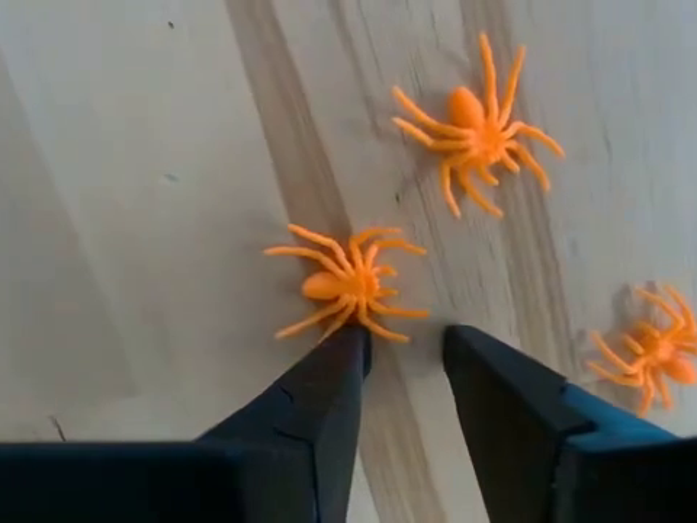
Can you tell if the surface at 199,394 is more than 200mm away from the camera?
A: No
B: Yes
A
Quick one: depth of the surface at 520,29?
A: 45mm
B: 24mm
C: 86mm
C
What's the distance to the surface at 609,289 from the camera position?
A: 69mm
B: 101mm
B
